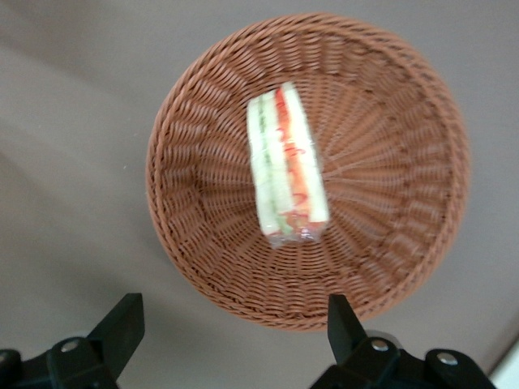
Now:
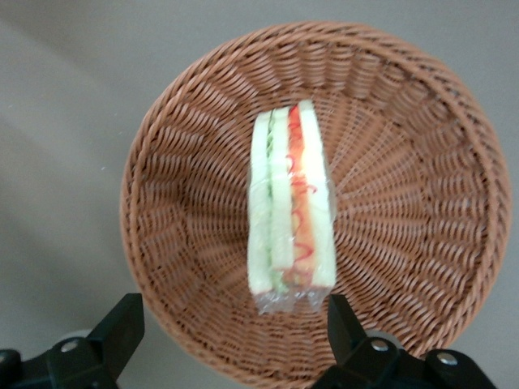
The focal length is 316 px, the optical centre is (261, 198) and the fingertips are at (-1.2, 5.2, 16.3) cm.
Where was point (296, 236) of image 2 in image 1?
[292, 188]
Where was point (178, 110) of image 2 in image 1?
[183, 106]
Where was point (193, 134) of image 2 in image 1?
[198, 125]
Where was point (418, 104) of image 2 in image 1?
[380, 70]
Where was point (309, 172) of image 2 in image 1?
[297, 138]
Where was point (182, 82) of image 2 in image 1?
[183, 82]
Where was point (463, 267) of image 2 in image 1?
[439, 202]
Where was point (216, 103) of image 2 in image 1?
[213, 96]
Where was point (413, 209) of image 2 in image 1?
[391, 161]
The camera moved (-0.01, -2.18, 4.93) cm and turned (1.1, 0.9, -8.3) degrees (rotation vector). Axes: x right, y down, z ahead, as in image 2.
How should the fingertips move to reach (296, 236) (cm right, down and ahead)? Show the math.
In image 1: (292, 188)
Lens distortion: small
Corrected for the turn = (292, 188) rotated by (-1.1, -0.9, 8.3) degrees = (288, 198)
Shift in y = 198 - 236 = -38 px
Pixels from centre = 198 - 198 = 0 px
Depth = (focal length * move down - pixels from centre * move ahead) / shift = (316 * (-2.18) - 0 * 4.93) / (-38) = (-688.88 - 0) / (-38) = -688.88 / (-38) = 18.1 cm
Right of the camera = (x - centre x) * depth / focal length = (296 - 261) * 18.1 / 316 = 2.0 cm
Down from the camera = (y - centre y) * depth / focal length = (236 - 198) * 18.1 / 316 = 2.2 cm
From the fingertips = (right, down, depth) - fingertips = (2.0, 2.2, 18.1) - (-1.2, 5.2, 16.3) = (3.2, -3.0, 1.8) cm
Between the fingers? no
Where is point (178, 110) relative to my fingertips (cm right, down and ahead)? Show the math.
In image 1: (183, 106)
Lens distortion: small
Corrected for the turn = (183, 106) rotated by (-1.1, -0.9, 8.3) degrees = (192, 102)
Shift in x = 192 - 178 = 14 px
Pixels from centre = 192 - 261 = -69 px
Depth = (focal length * move right - pixels from centre * move ahead) / shift = (316 * (-0.01) - (-69) * 4.93) / 14 = (-3.16 - (-340.17)) / 14 = 337.01 / 14 = 24.1 cm
Right of the camera = (x - centre x) * depth / focal length = (178 - 261) * 24.1 / 316 = -6.3 cm
Down from the camera = (y - centre y) * depth / focal length = (110 - 198) * 24.1 / 316 = -6.7 cm
From the fingertips = (right, down, depth) - fingertips = (-6.3, -6.7, 24.1) - (-1.2, 5.2, 16.3) = (-5.1, -11.9, 7.8) cm
Between the fingers? no
